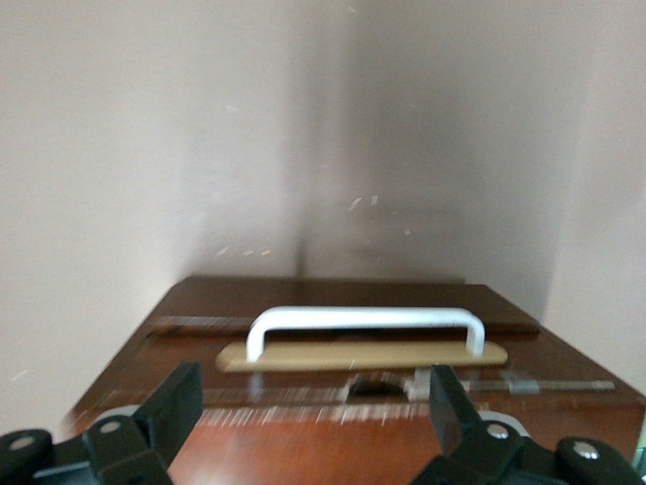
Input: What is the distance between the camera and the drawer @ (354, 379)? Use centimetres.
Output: It's roughly 24.3 cm from the lens.
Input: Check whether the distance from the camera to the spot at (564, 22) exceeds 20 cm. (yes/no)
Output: Yes.
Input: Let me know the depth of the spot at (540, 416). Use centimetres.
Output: 23.7 cm from the camera.
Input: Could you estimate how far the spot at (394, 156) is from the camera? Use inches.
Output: It's about 15.6 in away.
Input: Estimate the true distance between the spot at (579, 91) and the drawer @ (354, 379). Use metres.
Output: The distance is about 0.381 m.
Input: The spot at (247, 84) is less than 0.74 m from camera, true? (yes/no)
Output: Yes.
